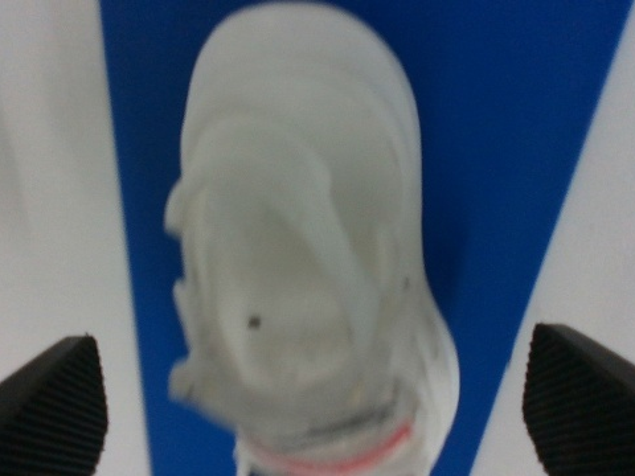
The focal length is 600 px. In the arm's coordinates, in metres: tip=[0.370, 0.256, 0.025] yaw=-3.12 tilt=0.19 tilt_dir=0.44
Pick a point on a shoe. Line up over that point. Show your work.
Shoe: pixel (307, 251)
Going straight down, the gripper lands at: (329, 365)
Offset right in the image ≈ -0.006 m
Offset up in the image ≈ 0.024 m
Image right, in the arm's axes = (cos(yaw), sin(yaw)) = (cos(-3.12), sin(-3.12)) = (-1.000, -0.022)
Image up, in the arm's axes = (-sin(yaw), cos(yaw)) = (0.022, -1.000)
Move = offset right × image right + offset up × image up = -0.006 × (-1.000, -0.022) + 0.024 × (0.022, -1.000) = (0.007, -0.024) m
Target = tip + move = (0.370, 0.256) + (0.007, -0.024) = (0.377, 0.232) m
Length of the move = √(0.007² + (-0.024)²) = 0.025 m
Already lined up (within 0.02 m)? 0.025 ≥ 0.02, so no
